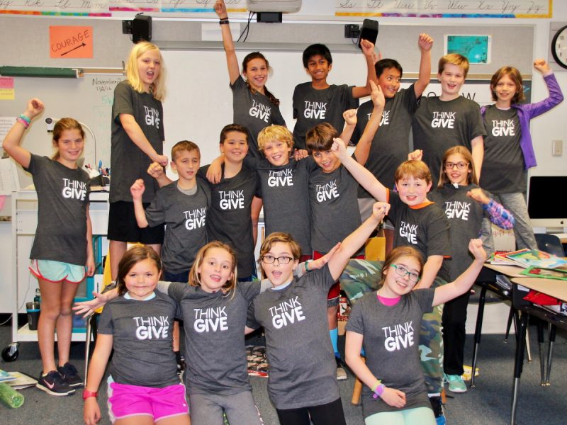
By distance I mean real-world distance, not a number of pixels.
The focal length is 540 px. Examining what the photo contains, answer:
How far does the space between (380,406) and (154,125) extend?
1.99 m

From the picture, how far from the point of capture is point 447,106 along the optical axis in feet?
11.1

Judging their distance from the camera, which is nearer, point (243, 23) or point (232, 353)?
point (232, 353)

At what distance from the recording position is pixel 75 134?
122 inches

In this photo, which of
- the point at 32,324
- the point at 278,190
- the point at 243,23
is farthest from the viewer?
the point at 243,23

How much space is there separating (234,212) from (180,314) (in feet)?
2.44

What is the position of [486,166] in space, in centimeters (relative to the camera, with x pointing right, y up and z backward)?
(136, 31, -361)

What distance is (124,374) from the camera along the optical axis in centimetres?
231

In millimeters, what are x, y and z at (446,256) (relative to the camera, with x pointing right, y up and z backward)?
(786, -210, -2594)

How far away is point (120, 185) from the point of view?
304cm

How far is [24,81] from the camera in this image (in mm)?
4320

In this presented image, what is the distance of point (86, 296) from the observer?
4.05 meters

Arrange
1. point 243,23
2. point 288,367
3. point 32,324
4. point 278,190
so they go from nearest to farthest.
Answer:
point 288,367 < point 278,190 < point 32,324 < point 243,23

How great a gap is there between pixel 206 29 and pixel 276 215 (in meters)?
2.09

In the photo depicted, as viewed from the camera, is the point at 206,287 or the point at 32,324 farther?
the point at 32,324

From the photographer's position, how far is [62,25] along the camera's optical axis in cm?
430

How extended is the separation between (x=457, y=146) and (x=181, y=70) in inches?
90.6

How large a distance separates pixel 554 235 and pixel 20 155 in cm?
360

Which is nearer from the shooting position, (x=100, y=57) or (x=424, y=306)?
(x=424, y=306)

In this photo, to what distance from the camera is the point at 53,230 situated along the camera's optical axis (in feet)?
10.1

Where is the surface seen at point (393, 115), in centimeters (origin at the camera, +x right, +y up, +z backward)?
(70, 61, -340)

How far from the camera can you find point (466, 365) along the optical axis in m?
3.47

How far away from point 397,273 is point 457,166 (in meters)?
0.94
